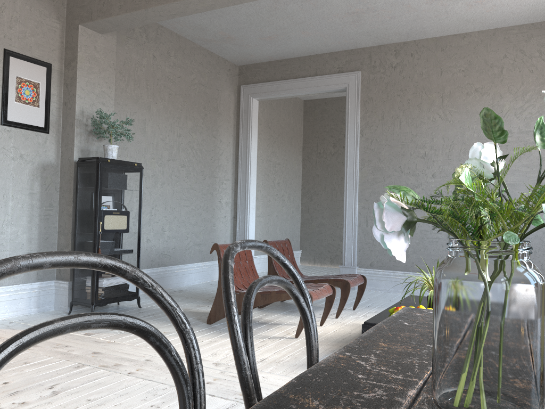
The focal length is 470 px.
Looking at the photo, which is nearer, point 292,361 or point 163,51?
point 292,361

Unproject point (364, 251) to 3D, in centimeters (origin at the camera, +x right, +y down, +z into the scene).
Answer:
(97, 63, 635)

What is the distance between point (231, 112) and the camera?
724cm

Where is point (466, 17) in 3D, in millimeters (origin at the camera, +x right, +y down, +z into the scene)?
(1993, -2147, 5410)

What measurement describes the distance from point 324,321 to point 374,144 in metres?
2.97

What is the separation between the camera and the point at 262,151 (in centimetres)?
809

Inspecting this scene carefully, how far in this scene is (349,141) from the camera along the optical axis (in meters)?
6.47

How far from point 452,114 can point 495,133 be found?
18.6 ft

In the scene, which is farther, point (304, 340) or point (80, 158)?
point (80, 158)

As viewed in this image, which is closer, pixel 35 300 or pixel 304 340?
pixel 304 340

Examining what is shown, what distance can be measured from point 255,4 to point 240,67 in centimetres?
218

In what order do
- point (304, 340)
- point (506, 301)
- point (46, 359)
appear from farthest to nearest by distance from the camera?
1. point (304, 340)
2. point (46, 359)
3. point (506, 301)

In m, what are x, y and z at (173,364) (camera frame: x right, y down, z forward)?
(-0.18, 0.24, 0.70)

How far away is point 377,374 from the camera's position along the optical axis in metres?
0.74

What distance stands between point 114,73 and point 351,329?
3.54 meters

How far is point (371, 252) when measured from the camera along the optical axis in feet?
20.7

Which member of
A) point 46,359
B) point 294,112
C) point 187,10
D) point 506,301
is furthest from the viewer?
point 294,112

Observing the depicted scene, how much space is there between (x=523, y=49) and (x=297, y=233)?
5.17 meters

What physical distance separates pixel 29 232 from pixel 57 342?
1.37m

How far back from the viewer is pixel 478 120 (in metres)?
5.75

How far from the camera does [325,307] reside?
13.7 feet

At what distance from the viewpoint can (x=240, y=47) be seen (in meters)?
6.57

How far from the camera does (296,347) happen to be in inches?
137
